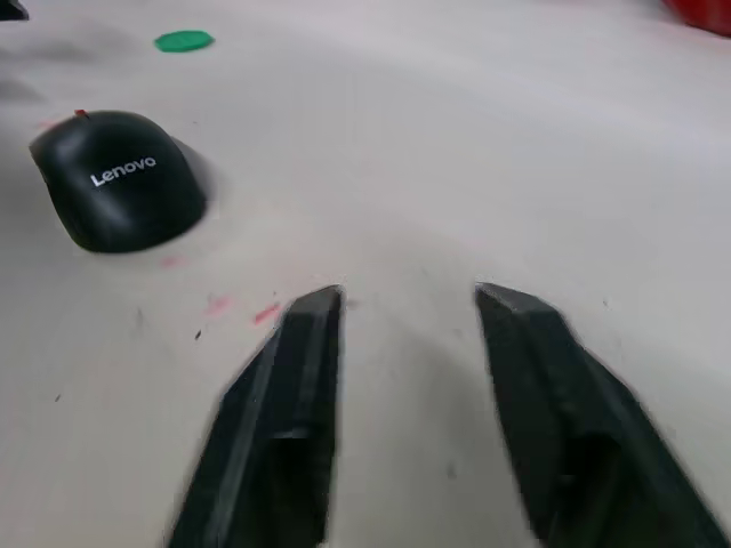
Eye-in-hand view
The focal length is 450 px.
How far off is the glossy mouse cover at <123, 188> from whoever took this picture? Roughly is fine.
19 cm.
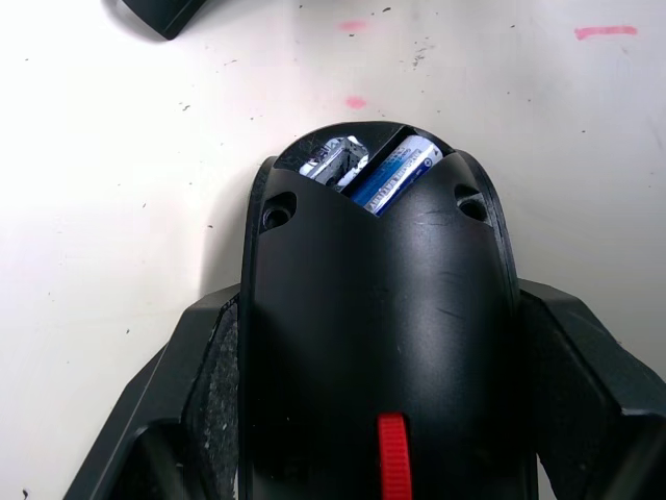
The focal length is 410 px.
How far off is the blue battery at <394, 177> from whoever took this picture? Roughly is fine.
9 cm.
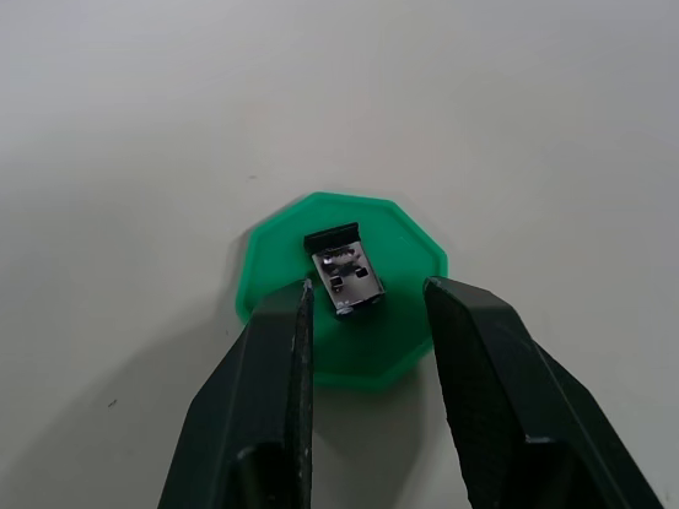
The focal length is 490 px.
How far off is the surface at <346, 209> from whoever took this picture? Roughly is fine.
12 cm.
